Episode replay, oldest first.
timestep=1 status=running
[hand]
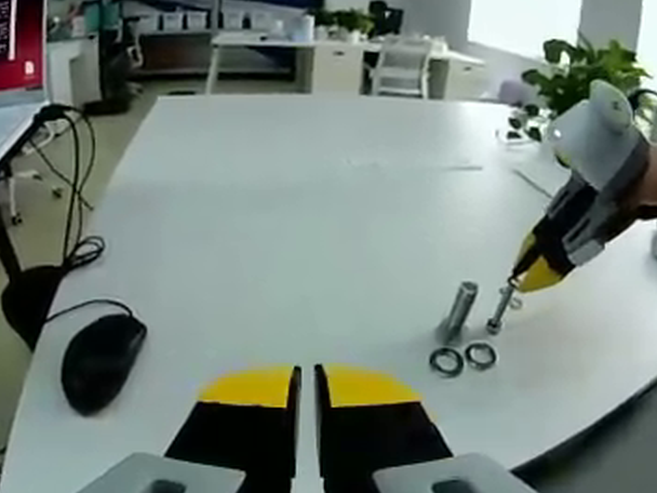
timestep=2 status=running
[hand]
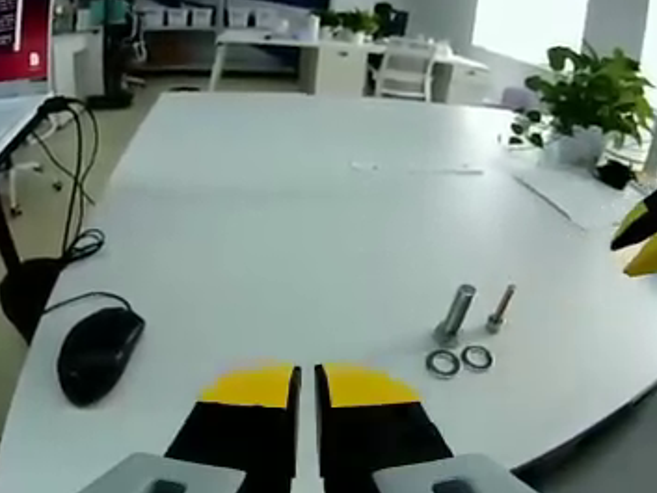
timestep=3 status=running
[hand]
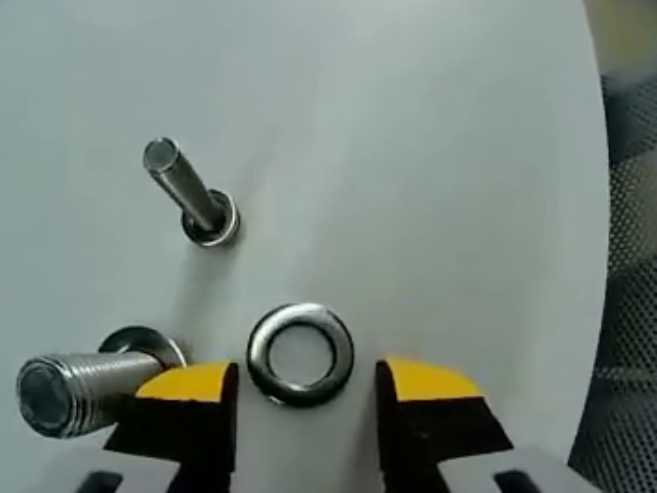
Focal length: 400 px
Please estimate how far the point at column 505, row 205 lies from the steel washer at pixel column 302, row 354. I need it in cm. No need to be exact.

It's about 10 cm.

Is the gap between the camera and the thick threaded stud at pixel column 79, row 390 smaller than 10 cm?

yep

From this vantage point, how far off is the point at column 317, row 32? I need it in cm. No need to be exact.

Roughly 16 cm.

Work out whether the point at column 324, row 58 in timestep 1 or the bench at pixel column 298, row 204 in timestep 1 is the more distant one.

The farther one is the point at column 324, row 58 in timestep 1.

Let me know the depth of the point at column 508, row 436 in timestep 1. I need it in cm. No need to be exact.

That's 29 cm.

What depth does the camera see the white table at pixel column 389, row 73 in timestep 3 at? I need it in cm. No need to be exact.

Close to 16 cm.

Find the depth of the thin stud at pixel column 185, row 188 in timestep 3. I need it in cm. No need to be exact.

Maybe 10 cm.

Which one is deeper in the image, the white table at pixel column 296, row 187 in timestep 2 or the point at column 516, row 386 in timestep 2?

The white table at pixel column 296, row 187 in timestep 2 is further away.

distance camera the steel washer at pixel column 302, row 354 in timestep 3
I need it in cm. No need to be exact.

13 cm or so.

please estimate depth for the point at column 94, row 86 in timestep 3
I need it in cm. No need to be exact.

16 cm from the camera.

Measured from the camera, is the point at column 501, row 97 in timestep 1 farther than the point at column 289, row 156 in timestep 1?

yep

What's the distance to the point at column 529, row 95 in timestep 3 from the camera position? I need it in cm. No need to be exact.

16 cm.

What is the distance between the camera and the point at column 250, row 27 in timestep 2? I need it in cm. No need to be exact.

Somewhere near 437 cm.

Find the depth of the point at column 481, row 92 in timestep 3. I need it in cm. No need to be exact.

16 cm from the camera.

